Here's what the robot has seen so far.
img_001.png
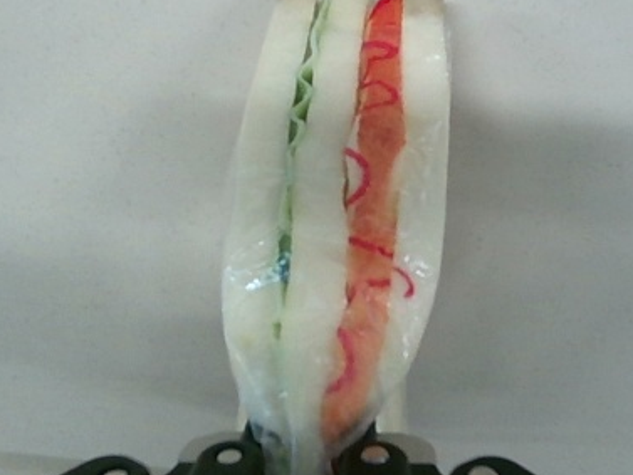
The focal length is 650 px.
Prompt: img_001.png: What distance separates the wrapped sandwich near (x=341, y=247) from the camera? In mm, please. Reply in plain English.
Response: Its depth is about 130 mm.

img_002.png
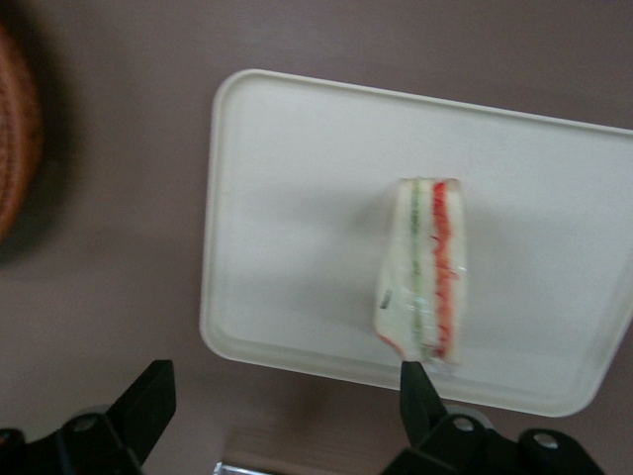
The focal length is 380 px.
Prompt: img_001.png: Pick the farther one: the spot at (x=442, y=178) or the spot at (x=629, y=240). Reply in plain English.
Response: It's the spot at (x=629, y=240).

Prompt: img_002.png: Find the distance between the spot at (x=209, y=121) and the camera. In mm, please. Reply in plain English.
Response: It's 320 mm away.

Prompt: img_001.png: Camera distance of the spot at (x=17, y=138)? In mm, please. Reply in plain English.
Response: The depth is 222 mm.

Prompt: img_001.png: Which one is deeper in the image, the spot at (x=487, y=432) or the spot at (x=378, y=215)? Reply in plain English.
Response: The spot at (x=487, y=432) is further.

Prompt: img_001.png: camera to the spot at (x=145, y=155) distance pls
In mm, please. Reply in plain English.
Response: Around 221 mm.

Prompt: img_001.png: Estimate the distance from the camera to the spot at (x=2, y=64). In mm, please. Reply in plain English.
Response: Maybe 213 mm.

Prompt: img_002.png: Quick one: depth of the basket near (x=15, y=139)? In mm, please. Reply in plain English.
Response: Maybe 277 mm.

